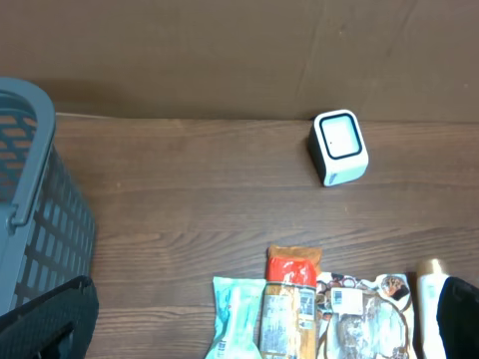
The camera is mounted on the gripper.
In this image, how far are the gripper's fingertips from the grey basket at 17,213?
0.303 m

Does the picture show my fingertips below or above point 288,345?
above

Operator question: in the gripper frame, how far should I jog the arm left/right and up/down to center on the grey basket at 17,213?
0.227 m to the left; 0.085 m down

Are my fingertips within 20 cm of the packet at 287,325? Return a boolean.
false

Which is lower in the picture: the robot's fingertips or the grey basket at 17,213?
the robot's fingertips

